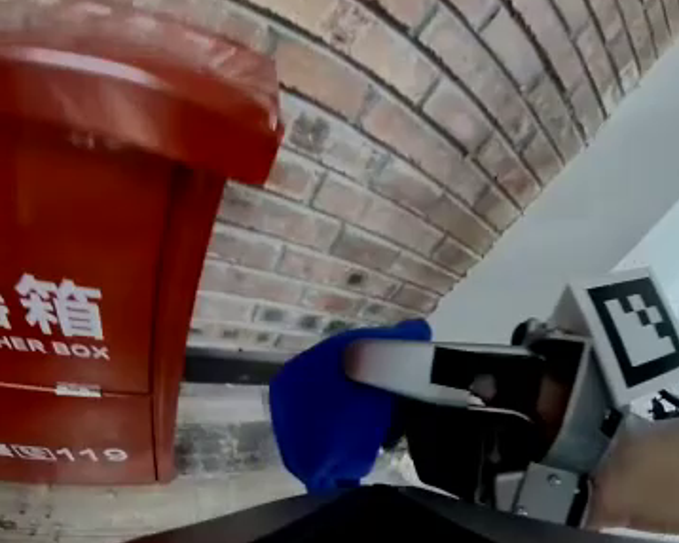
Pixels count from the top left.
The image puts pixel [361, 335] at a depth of 168 mm.
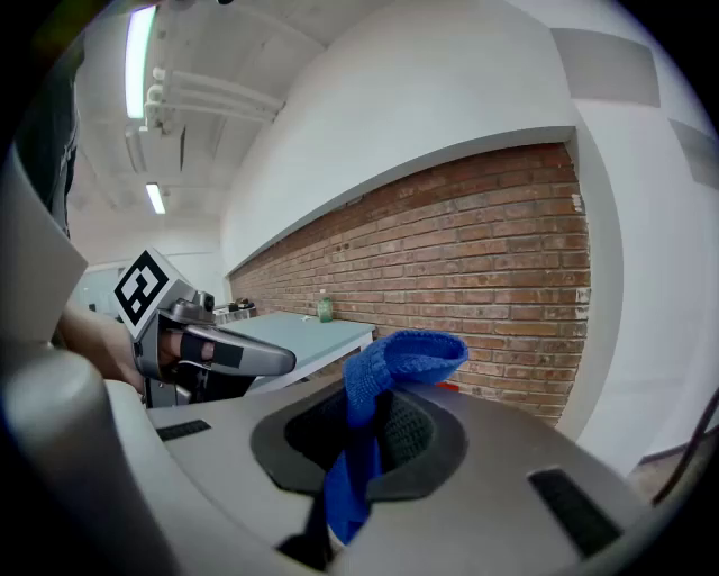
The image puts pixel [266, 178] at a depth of 1315 mm.
